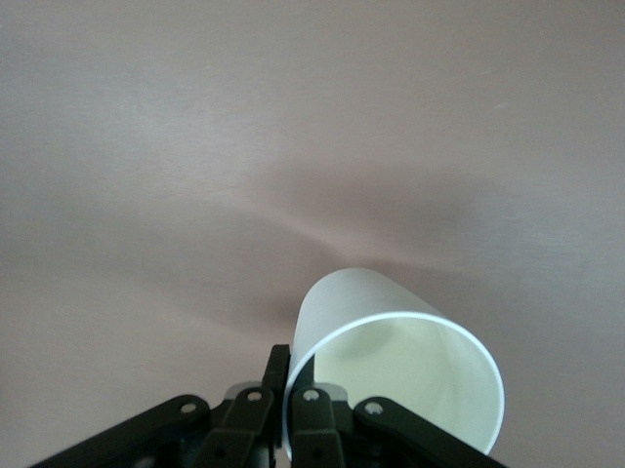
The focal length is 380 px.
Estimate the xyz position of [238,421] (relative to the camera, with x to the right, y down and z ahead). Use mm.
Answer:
(-22, 52, 106)

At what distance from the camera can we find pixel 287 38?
22.1 centimetres

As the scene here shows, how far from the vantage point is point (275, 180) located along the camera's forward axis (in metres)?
0.23

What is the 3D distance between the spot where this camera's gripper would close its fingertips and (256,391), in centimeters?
4.3

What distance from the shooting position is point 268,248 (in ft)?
0.79

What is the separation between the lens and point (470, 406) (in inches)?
5.79

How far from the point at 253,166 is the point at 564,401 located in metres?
0.27

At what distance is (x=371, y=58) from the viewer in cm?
22.3

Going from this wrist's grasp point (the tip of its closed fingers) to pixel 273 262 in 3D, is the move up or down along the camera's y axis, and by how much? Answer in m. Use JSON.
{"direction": "up", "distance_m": 0.046}

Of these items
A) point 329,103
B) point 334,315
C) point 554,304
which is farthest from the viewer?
point 554,304

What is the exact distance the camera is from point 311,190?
23.6 cm

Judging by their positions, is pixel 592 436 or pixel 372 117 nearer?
pixel 372 117

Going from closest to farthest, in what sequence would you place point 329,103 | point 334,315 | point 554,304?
point 334,315 < point 329,103 < point 554,304

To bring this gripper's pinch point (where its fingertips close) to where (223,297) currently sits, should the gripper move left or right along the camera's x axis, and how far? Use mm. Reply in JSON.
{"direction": "left", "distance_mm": 50}

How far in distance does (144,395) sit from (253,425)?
19.2cm

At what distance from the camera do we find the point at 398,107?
0.23 m

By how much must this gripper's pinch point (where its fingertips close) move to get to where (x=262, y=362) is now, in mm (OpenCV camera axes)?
(-26, 21, 90)

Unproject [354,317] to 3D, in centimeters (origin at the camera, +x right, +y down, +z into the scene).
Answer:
(1.3, 2.7, 12.8)

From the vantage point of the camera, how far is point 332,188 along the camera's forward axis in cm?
23.6

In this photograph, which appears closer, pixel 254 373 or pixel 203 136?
pixel 203 136

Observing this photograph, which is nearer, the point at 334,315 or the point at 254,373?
the point at 334,315

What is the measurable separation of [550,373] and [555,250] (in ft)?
0.28

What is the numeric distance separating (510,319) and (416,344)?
3.72 inches

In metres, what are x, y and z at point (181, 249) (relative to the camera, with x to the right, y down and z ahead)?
(-0.086, 0.007, 0.241)

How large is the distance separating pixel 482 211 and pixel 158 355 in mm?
232

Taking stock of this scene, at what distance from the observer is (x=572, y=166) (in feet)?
0.77
